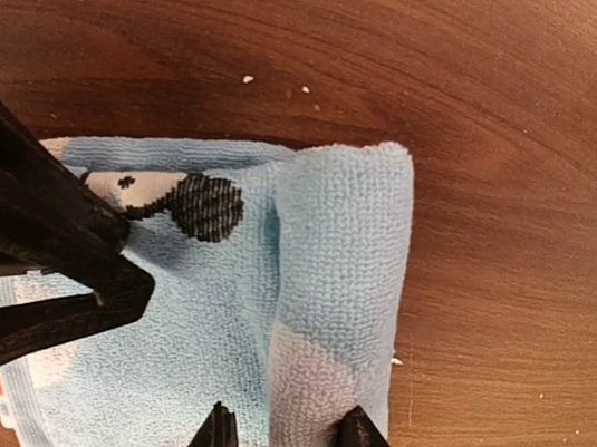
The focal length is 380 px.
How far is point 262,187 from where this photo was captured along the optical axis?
11.2 centimetres

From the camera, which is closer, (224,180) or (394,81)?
(224,180)

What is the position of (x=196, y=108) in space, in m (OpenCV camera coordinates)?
(-0.037, -0.042, 0.130)

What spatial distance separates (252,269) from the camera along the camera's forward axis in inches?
4.53

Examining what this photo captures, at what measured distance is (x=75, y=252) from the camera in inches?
2.73

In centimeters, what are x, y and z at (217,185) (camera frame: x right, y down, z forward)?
(-2.4, -1.1, 11.2)

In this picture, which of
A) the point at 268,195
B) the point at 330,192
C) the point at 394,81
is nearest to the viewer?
the point at 330,192

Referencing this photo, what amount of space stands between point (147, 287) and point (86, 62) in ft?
0.312

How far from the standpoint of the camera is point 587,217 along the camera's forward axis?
158 millimetres

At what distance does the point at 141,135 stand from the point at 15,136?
53 mm

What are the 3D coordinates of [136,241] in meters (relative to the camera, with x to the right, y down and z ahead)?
(-0.052, 0.006, 0.114)

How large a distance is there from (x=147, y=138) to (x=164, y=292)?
0.178ft

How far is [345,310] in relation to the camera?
3.28 inches

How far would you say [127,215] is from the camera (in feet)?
0.369

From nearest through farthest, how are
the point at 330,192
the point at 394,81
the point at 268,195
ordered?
the point at 330,192 < the point at 268,195 < the point at 394,81

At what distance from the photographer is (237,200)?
0.112 m

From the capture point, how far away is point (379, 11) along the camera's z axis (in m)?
0.135

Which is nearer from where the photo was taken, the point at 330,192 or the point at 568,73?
the point at 330,192

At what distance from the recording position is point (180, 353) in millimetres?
122

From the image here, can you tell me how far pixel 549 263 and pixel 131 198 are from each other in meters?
0.183

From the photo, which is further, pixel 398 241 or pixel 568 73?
pixel 568 73

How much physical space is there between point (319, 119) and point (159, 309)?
3.48 inches

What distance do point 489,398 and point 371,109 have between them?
0.483 ft
